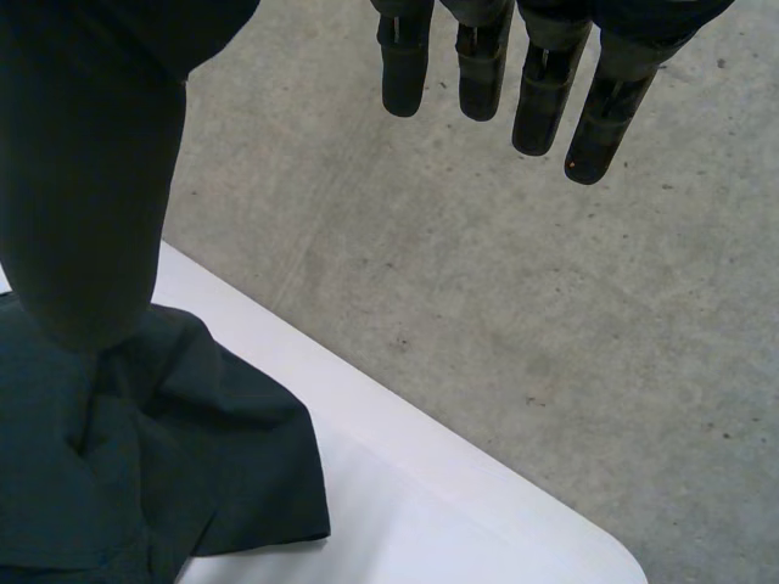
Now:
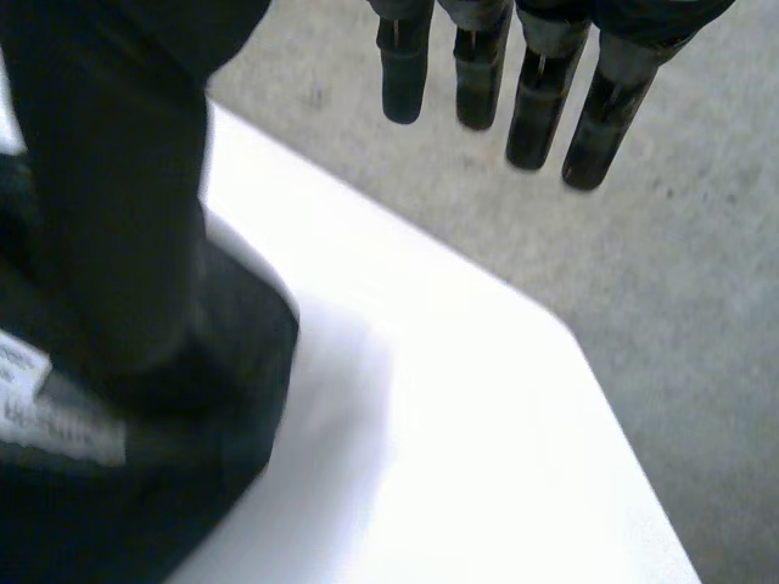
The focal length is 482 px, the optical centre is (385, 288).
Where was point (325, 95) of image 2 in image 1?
[408, 342]
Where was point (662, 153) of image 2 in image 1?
[712, 400]
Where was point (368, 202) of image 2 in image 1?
[442, 431]
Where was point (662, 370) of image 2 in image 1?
out of view
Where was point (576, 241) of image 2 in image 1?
[637, 474]
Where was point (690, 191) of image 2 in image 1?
[747, 435]
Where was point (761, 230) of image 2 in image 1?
out of view
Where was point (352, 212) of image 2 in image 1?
[428, 447]
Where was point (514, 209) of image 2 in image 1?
[574, 442]
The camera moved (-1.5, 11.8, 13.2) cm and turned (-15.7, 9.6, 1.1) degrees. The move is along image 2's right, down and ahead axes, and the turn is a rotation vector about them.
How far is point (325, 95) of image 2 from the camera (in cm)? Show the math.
In image 1: (408, 342)
Lens distortion: small
Without the rotation = (408, 342) rotated by (15.7, -9.6, -1.1) degrees = (326, 209)
Parallax in y = 209 - 95 = 114 px
Pixels from centre = 209 - 288 = -79 px
Depth = (focal length * move down - pixels from centre * move ahead) / parallax = (482 * 11.8 - (-79) * 13.2) / 114 = (5687.6 - (-1042.8)) / 114 = 6730.4 / 114 = 59.0 cm
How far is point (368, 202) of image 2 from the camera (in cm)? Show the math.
In image 1: (442, 431)
Lens distortion: small
Without the rotation = (442, 431) rotated by (15.7, -9.6, -1.1) degrees = (361, 294)
Parallax in y = 294 - 202 = 92 px
Pixels from centre = 294 - 288 = 6 px
Depth = (focal length * move down - pixels from centre * move ahead) / parallax = (482 * 11.8 - 6 * 13.2) / 92 = (5687.6 - 79.2) / 92 = 5608.4 / 92 = 61.0 cm
